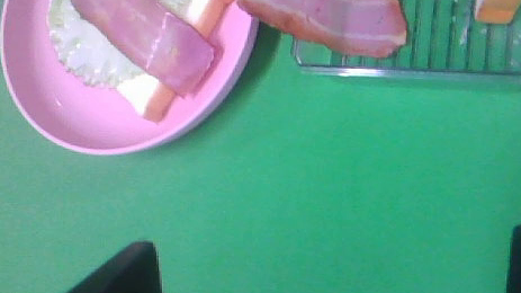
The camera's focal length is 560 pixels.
Operator: Should the TCP slide left or right to align with the bacon at column 355, row 18?
Robot: right
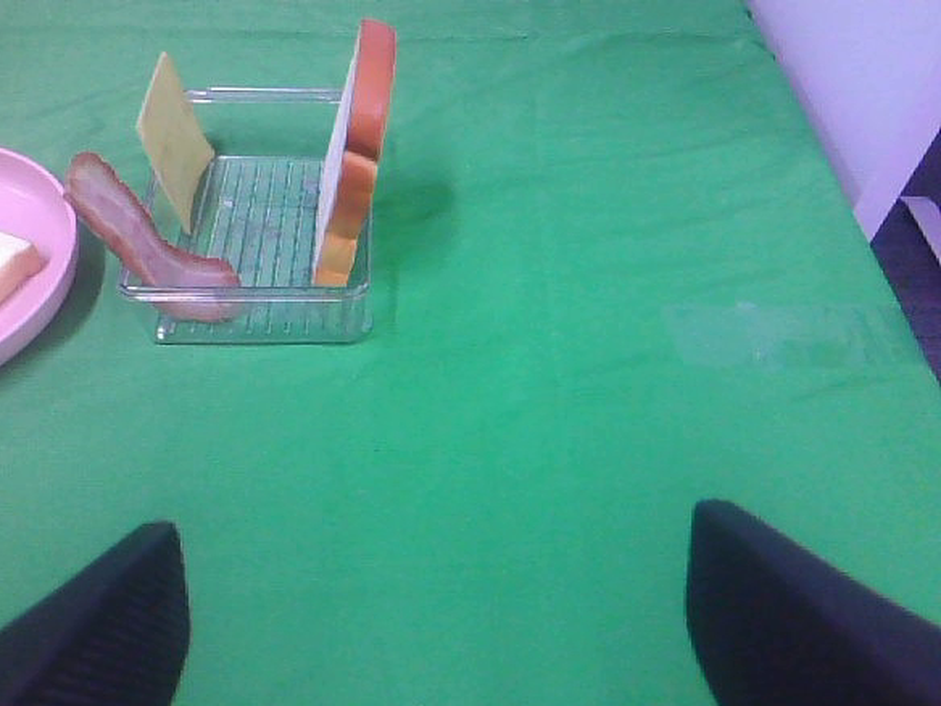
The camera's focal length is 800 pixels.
Operator: Should the TCP slide left or right to align with the bacon at column 97, row 194?
Robot: left
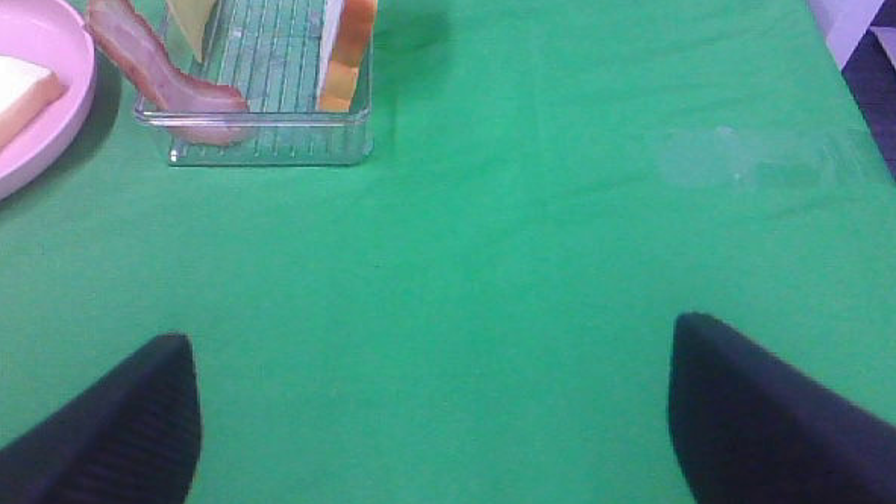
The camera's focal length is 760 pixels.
Operator: Should the TCP slide left or right to align with the bacon at column 122, row 32?
Robot: left
